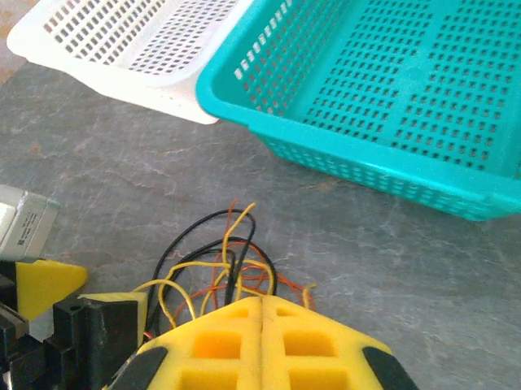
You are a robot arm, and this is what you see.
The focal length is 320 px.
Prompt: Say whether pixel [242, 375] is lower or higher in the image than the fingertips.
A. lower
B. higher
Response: A

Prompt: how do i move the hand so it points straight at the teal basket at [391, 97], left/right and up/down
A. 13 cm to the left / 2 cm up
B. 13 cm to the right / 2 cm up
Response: B

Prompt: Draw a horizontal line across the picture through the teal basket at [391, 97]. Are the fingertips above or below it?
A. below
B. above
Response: A

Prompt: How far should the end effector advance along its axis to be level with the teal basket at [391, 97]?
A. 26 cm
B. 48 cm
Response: A

